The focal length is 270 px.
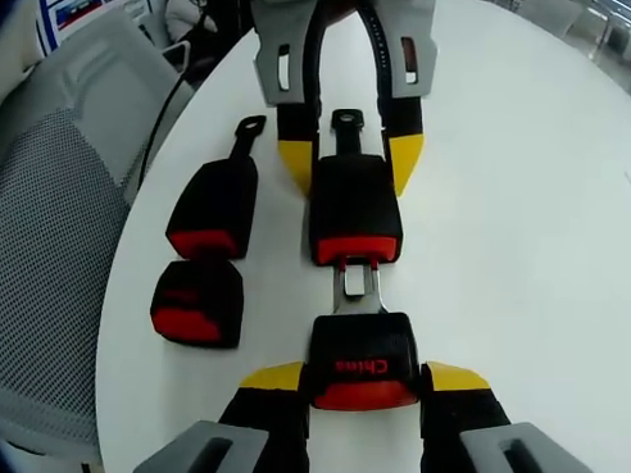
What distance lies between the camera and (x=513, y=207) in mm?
172

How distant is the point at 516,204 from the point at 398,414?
17.9 cm

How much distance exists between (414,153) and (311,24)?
9.8cm

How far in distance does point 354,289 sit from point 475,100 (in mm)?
274

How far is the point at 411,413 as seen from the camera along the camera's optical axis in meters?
0.110

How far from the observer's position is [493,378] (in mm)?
111

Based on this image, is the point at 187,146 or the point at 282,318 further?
the point at 187,146

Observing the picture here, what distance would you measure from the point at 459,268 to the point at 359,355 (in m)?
0.087

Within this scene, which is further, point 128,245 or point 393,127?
point 128,245

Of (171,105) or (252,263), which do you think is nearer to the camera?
(252,263)

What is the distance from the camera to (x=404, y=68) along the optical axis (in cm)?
12.1

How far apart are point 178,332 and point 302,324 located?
69 mm

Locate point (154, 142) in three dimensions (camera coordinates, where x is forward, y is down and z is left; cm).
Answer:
(26.6, -11.0, 19.2)

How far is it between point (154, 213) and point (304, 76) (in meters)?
0.165

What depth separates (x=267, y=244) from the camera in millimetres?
174

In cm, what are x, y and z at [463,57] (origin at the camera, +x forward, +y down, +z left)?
(31.1, -29.0, -21.9)

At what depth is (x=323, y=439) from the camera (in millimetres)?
109

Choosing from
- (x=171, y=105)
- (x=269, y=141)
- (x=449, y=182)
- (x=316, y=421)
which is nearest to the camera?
(x=316, y=421)

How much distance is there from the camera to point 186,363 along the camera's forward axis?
137 millimetres

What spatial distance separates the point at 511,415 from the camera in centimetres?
9.6

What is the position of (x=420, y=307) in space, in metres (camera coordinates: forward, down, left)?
(0.141, 0.040, -0.058)

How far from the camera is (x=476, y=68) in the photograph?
0.293m

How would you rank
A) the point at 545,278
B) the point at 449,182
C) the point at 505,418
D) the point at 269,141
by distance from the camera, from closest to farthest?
1. the point at 505,418
2. the point at 545,278
3. the point at 449,182
4. the point at 269,141
